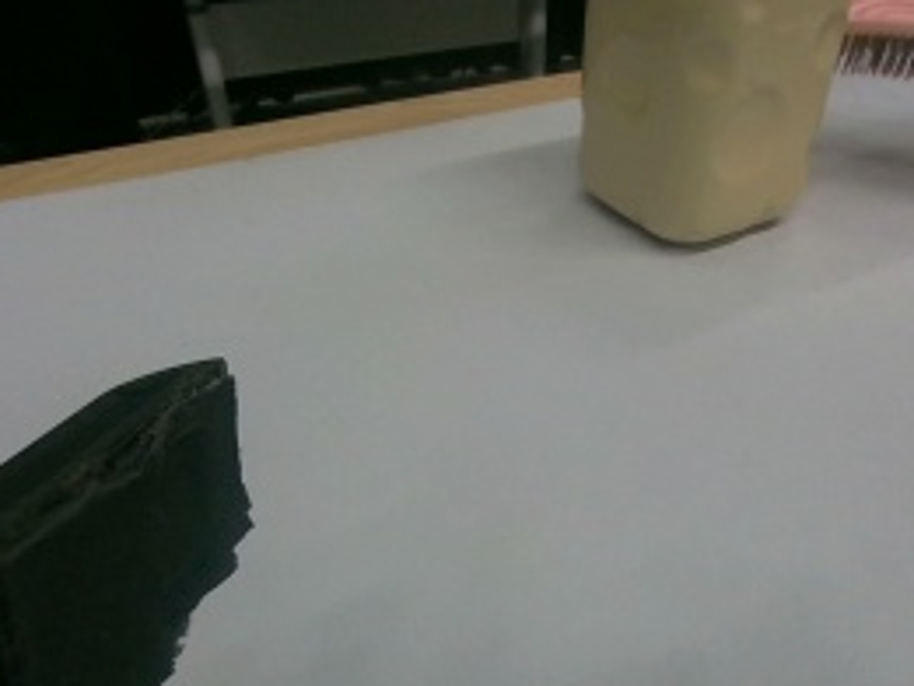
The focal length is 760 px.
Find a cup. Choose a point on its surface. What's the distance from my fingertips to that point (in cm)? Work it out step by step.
Where the fingertips would meet: pixel (607, 415), depth ~ 11.4 cm
Cup: pixel (716, 19), depth ~ 26.2 cm
Ahead = object depth - fingertip depth = 26.2 - 11.4 = 14.8 cm
Right of the fingertips ~ 5.0 cm
Down from the fingertips ~ -12.7 cm
Straight-line distance = sqrt(ahead**2 + right**2 + down**2) = sqrt(14.8**2 + 5.0**2 + (-12.7)**2) = 20.1 cm
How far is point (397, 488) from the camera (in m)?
0.215
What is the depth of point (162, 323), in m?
0.272
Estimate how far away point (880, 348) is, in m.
0.275
